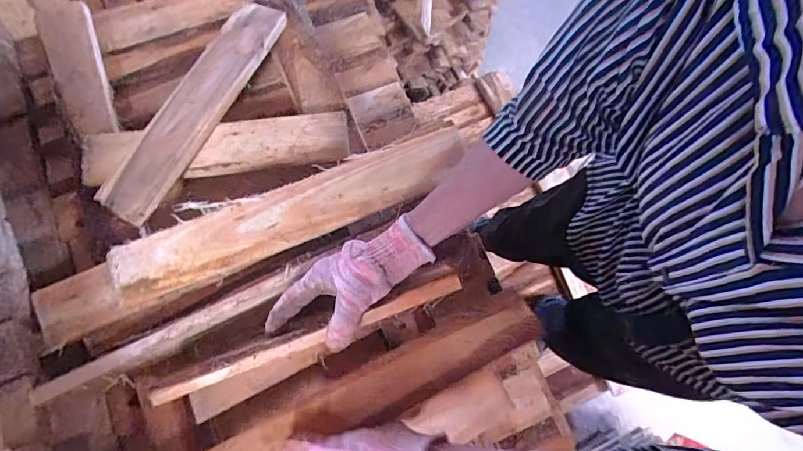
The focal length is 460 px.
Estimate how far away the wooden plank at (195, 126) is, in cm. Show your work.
Edges: (272, 8), (115, 216)
Actual size ≈ 33.2 cm
Size in the image = √((272 − 115)² + (216 − 8)²) = 261 px
Depth = focal length × actual size / size in the image = 460 × 33.2 / 261 = 58.5 cm
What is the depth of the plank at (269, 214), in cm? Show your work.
Edges: (112, 281), (461, 152)
Actual size ≈ 41.3 cm
Size in the image = √((461 − 112)² + (281 − 152)²) = 372 px
Depth = focal length × actual size / size in the image = 460 × 41.3 / 372 = 51.1 cm
